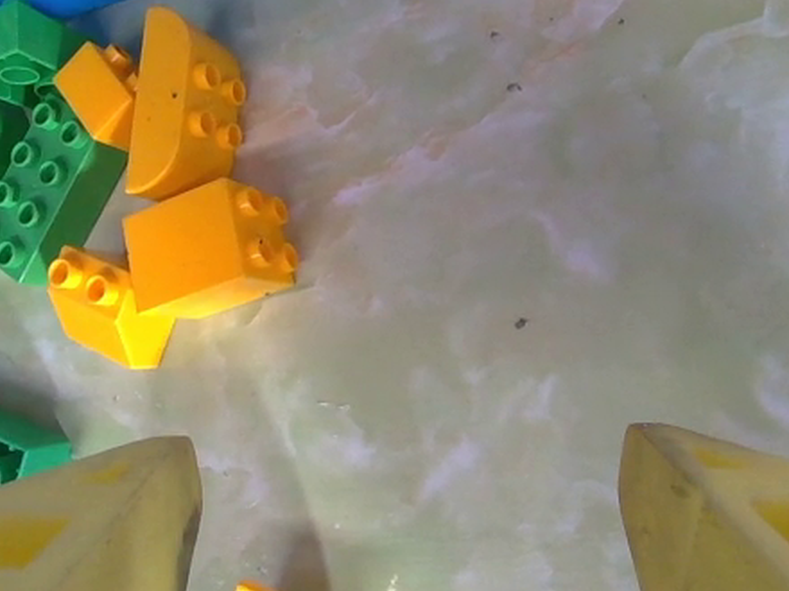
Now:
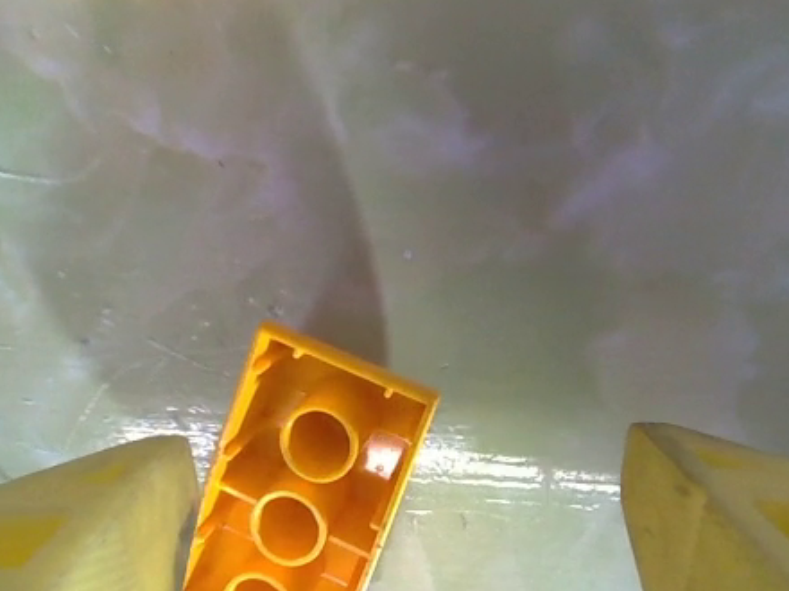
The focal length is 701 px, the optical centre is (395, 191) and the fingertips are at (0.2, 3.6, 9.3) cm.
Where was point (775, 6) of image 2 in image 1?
[524, 353]
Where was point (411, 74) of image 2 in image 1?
[329, 409]
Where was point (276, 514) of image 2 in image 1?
out of view
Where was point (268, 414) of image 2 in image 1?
out of view
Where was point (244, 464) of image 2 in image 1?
out of view
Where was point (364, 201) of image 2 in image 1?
[309, 492]
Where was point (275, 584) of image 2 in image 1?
out of view
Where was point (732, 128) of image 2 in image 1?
[513, 430]
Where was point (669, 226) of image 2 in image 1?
[486, 496]
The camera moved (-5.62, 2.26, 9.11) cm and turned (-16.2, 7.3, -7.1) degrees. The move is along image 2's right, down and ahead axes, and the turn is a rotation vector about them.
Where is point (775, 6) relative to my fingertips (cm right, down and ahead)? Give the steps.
In image 1: (524, 353)
Lens distortion: small
Corrected for the turn = (524, 353) rotated by (16.2, -7.3, 7.1) degrees = (423, 160)
Disparity in x = 423 - 775 = -352 px
Pixels from centre = 423 - 395 = 28 px
Depth = (focal length * move right - pixels from centre * move ahead) / disparity = (701 * (-5.62) - 28 * 9.11) / (-352) = (-3939.62 - 255.08) / (-352) = -4194.7 / (-352) = 11.9 cm
Right of the camera = (x - centre x) * depth / focal length = (775 - 395) * 11.9 / 701 = 6.5 cm
Down from the camera = (y - centre y) * depth / focal length = (6 - 191) * 11.9 / 701 = -3.1 cm
From the fingertips = (right, down, depth) - fingertips = (6.5, -3.1, 11.9) - (0.2, 3.6, 9.3) = (6.3, -6.7, 2.6) cm
Between the fingers? no
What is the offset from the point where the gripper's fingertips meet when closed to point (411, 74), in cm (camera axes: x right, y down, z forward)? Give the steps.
In image 1: (329, 409)
Lens distortion: small
Corrected for the turn = (329, 409) rotated by (16.2, -7.3, 7.1) degrees = (228, 192)
Disparity in x = 228 - 411 = -183 px
Pixels from centre = 228 - 395 = -167 px
Depth = (focal length * move right - pixels from centre * move ahead) / disparity = (701 * (-5.62) - (-167) * 9.11) / (-183) = (-3939.62 - (-1521.37)) / (-183) = -2418.25 / (-183) = 13.2 cm
Right of the camera = (x - centre x) * depth / focal length = (411 - 395) * 13.2 / 701 = 0.3 cm
Down from the camera = (y - centre y) * depth / focal length = (74 - 191) * 13.2 / 701 = -2.2 cm
From the fingertips = (right, down, depth) - fingertips = (0.3, -2.2, 13.2) - (0.2, 3.6, 9.3) = (0.1, -5.8, 3.9) cm
Between the fingers? no
